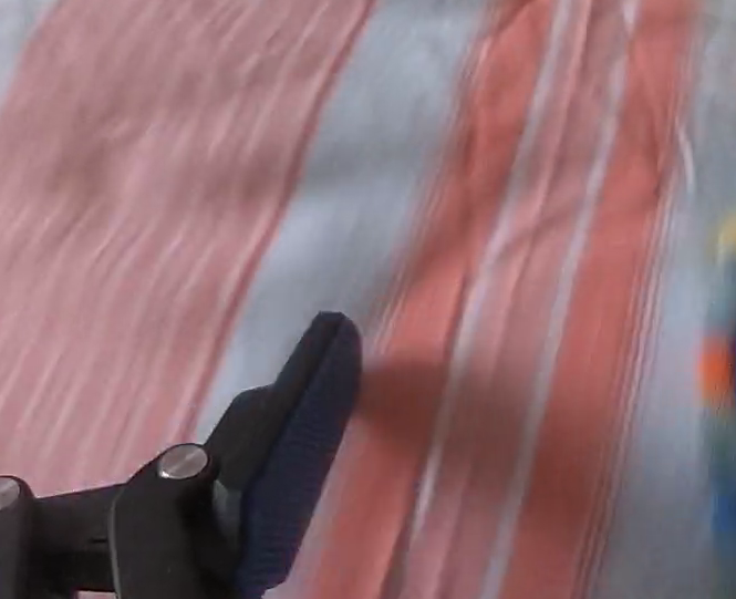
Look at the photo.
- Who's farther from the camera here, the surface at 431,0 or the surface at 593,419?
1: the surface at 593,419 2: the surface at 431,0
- 2: the surface at 431,0
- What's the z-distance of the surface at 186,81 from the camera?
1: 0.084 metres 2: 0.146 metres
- 2: 0.146 metres
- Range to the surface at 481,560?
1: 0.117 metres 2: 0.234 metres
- 1: 0.117 metres
